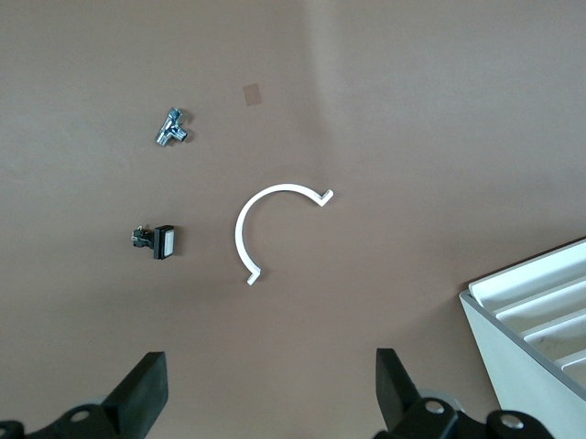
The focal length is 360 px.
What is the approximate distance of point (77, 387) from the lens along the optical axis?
63.4cm

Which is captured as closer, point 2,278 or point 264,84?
point 264,84

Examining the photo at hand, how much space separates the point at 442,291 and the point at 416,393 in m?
0.53

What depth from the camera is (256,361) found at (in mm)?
625

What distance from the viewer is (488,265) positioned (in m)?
0.59

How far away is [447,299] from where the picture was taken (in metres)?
0.60

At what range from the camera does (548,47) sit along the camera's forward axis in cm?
52.7

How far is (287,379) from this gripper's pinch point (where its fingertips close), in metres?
0.52

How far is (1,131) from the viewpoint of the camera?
1.802 feet

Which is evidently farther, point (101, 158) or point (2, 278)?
point (2, 278)

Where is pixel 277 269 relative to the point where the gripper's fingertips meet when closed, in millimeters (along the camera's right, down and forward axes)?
(-20, 14, 429)

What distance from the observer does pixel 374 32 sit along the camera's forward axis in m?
0.52

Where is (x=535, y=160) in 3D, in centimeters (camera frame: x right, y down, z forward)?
(38.0, -10.0, 55.8)

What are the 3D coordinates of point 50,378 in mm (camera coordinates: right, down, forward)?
(-439, 277, 630)

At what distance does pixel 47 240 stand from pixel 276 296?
1.289ft

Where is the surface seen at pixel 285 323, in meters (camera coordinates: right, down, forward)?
(-0.018, 0.172, 0.611)

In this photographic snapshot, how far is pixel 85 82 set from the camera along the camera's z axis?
1.760ft

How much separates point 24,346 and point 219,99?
548 mm

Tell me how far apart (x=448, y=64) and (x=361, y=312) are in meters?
0.42

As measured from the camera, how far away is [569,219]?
576 mm

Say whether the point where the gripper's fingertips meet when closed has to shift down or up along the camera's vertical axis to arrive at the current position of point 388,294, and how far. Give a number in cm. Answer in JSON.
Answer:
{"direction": "down", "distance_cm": 5.9}

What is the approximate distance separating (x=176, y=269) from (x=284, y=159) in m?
0.26

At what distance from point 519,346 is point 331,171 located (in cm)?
34.3

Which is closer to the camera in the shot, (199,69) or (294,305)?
(199,69)

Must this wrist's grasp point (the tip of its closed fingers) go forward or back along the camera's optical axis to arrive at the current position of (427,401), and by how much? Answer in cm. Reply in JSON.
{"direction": "back", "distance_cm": 5.7}
